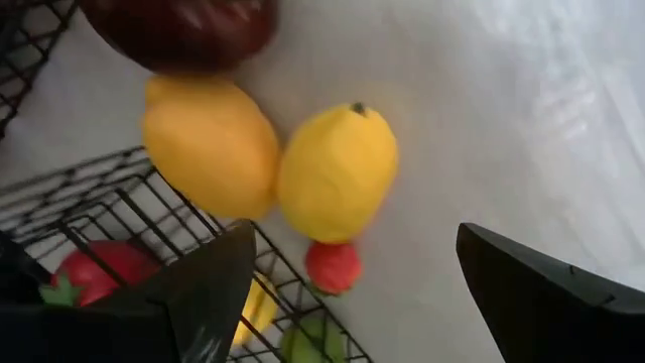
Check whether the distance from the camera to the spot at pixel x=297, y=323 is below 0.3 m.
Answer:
yes
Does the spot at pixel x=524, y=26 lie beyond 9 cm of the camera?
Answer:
yes
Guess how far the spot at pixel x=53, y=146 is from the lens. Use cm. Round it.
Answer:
around 23 cm
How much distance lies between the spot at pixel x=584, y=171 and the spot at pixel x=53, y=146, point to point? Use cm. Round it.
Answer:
around 33 cm
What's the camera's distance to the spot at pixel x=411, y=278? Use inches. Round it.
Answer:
around 8 in
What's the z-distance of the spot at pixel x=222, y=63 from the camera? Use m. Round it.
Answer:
around 0.12 m
